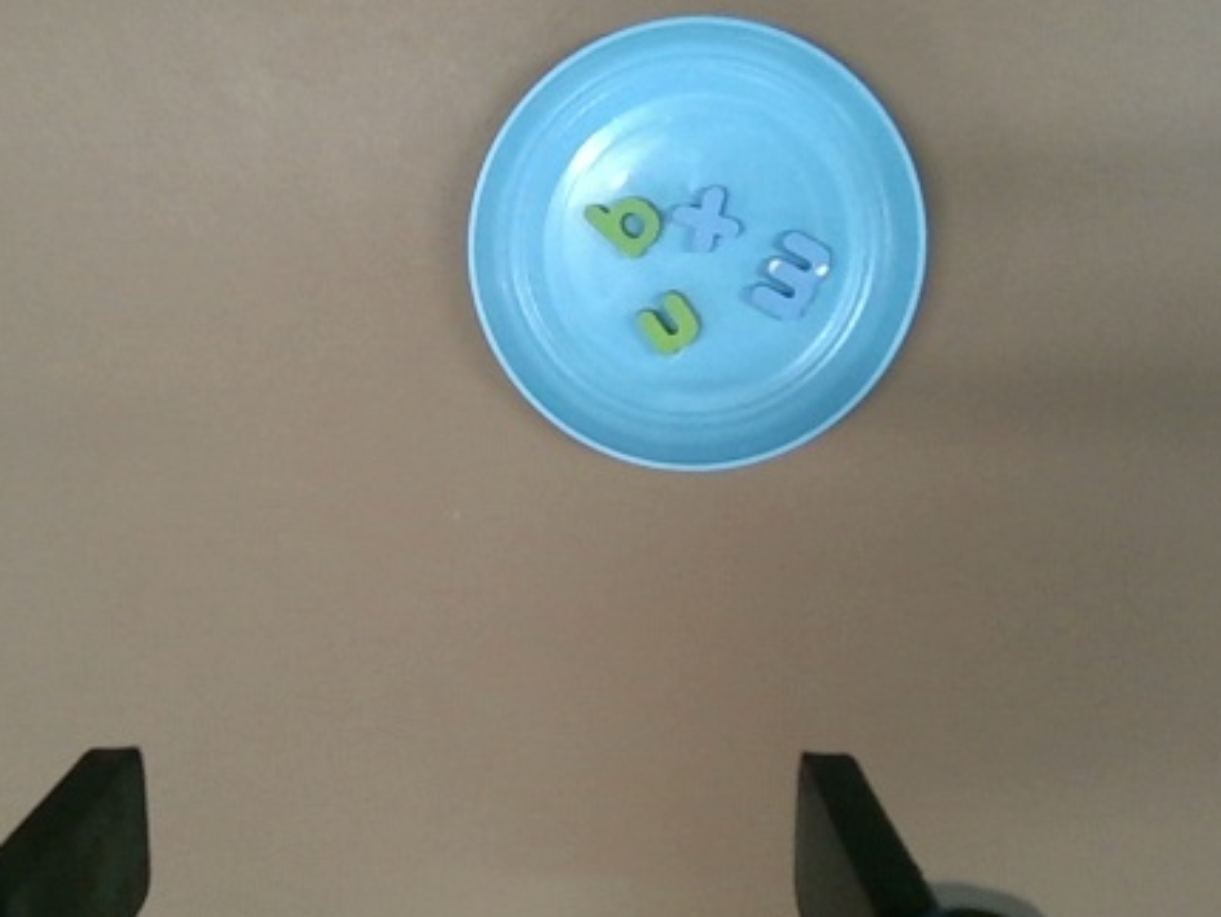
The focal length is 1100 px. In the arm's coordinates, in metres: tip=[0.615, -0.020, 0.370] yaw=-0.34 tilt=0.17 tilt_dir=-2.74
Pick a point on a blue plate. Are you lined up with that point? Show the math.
Blue plate: at (697, 231)
Going straight down, the gripper lands at: (613, 379)
Error right in the picture ≈ 0.039 m
Error up in the picture ≈ 0.068 m
Picture right, in the arm's axes = (cos(yaw), sin(yaw)) = (cos(-0.34), sin(-0.34)) = (0.943, -0.333)
Picture up, in the arm's axes = (-sin(yaw), cos(yaw)) = (0.333, 0.943)
Move = error right * picture right + error up * picture up = 0.039 * (0.943, -0.333) + 0.068 * (0.333, 0.943) = (0.059, 0.051) m
New position = tip + move = (0.615, -0.020) + (0.059, 0.051) = (0.674, 0.031) m
Length of the move = sqrt(0.059^2 + 0.051^2) = 0.078 m
Lined up (within 0.02 m)? 0.078 >= 0.02, so no
